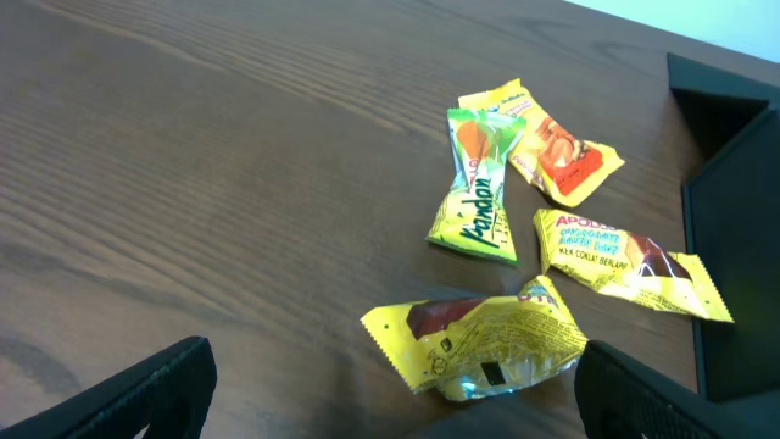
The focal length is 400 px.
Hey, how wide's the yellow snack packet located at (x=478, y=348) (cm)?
About 4.6 centimeters across.
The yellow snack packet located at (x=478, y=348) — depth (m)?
Depth: 0.182 meters.
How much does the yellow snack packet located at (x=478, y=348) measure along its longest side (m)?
It's 0.091 meters long.
